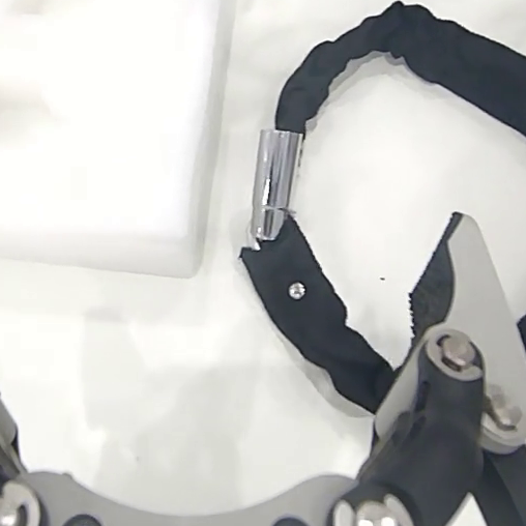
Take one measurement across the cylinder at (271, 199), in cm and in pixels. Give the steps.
Physical size: about 5.1 cm
Opposite edges: (265, 241), (283, 130)
Apparent size = sqrt((283 - 265)^2 + (241 - 130)^2) = 112 px
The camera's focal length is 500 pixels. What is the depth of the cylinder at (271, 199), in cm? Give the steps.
Depth = focal length * physical size / apparent size = 500 * 5.1 / 112 = 22.8 cm
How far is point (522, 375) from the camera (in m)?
0.084
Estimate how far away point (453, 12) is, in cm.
30.9
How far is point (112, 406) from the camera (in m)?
0.211
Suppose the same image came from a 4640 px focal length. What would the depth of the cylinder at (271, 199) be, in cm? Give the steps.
Depth = focal length * physical size / apparent size = 4640 * 5.1 / 112 = 211.3 cm
